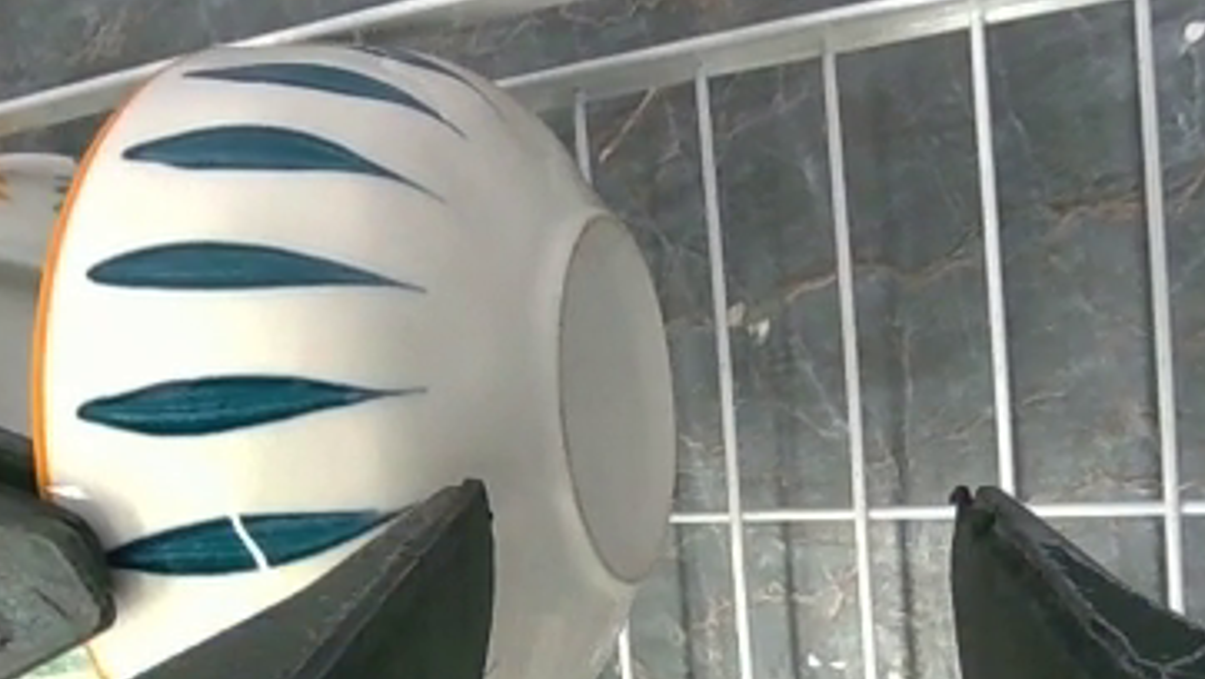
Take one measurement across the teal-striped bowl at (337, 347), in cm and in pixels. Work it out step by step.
Real size ≈ 8.7 cm
Edges: (38, 311), (674, 471)
Size in pixels = √((674 - 38)² + (471 - 311)²) = 656 px
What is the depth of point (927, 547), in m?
0.276
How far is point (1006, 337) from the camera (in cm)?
26.4
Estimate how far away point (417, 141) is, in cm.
15.9
